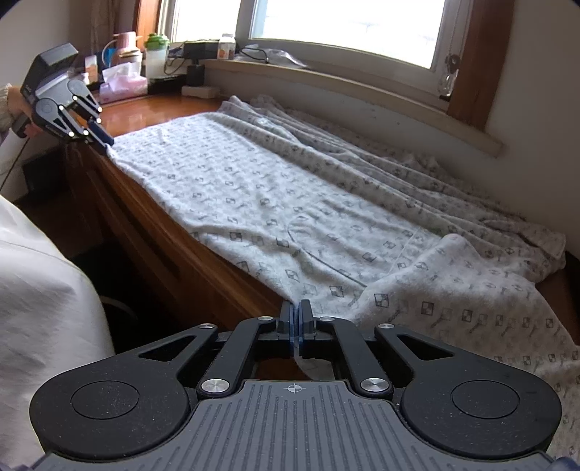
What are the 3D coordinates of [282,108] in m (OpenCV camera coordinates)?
(-0.032, -0.286, 0.525)

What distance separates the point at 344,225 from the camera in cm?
25.6

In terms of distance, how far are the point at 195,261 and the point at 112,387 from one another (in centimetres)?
16.7

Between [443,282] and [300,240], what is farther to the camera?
[300,240]

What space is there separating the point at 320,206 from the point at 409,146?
0.294m

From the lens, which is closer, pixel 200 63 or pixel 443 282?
pixel 443 282

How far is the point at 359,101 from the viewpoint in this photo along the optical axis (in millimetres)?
473

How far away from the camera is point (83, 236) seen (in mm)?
1053

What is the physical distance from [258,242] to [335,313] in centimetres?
8.5

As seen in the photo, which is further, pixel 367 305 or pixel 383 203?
pixel 383 203

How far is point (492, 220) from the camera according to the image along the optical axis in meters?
0.296

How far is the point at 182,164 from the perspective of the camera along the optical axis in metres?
0.310

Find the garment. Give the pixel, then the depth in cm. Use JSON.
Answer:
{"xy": [275, 202], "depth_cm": 26.9}

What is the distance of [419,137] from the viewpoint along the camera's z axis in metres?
0.431

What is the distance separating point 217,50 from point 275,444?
854 millimetres

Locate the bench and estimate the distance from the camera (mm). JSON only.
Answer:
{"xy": [174, 253], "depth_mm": 224}

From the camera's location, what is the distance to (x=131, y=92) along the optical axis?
2.035ft

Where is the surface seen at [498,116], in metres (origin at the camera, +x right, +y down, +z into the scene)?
(0.328, -0.208, 0.316)

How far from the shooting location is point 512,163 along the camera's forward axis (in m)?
0.333
